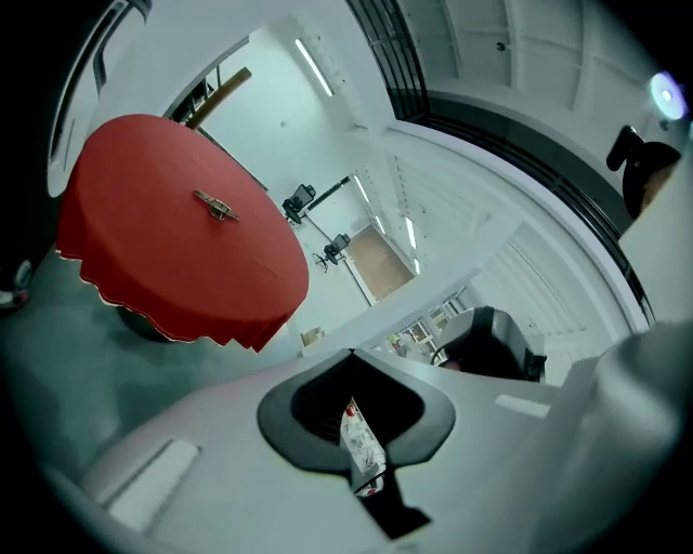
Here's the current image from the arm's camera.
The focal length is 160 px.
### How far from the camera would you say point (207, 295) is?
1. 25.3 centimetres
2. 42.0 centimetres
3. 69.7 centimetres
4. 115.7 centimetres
1

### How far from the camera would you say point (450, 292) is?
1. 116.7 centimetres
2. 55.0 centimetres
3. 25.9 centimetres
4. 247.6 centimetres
1

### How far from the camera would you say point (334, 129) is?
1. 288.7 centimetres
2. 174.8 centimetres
1

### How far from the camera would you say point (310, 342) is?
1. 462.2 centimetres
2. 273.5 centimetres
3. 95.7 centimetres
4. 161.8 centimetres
4

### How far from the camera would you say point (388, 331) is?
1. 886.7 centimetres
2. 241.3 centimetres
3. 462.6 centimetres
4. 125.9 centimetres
4

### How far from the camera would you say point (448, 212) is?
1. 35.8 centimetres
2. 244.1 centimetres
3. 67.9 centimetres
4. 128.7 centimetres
2

